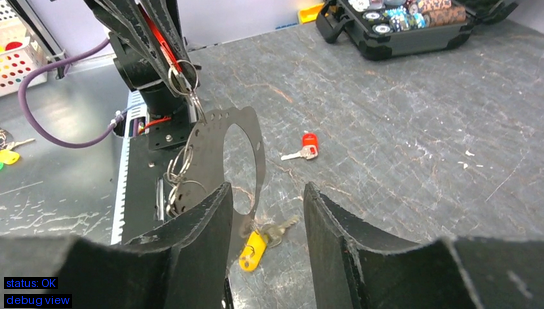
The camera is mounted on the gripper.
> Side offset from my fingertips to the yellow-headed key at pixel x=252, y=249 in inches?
Left by 0.7 inches.
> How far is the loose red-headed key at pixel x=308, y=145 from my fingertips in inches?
Approximately 10.6 inches.
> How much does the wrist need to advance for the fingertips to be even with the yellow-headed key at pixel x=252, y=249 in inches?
Approximately 1.2 inches.
